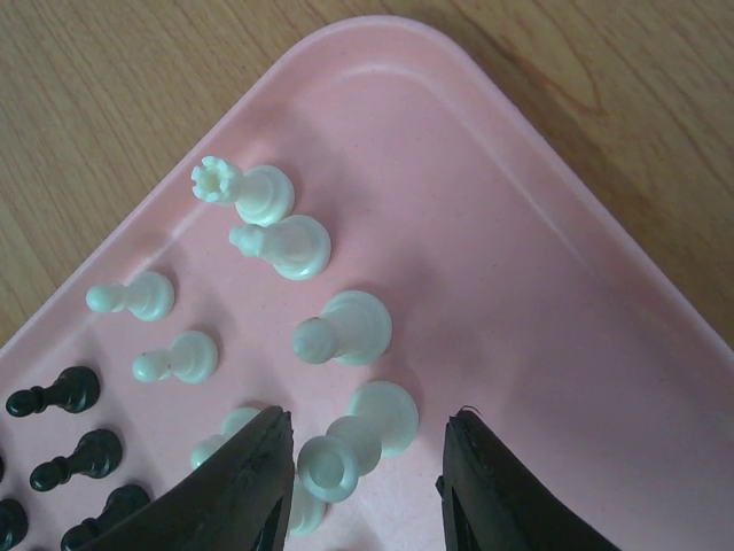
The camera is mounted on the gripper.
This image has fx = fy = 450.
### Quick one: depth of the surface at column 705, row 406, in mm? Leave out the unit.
94

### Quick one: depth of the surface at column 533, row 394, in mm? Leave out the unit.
107

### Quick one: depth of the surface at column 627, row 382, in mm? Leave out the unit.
100

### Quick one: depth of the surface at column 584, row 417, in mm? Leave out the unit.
103

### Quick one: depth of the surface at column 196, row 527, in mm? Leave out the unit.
52

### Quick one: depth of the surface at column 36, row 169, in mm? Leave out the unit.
168

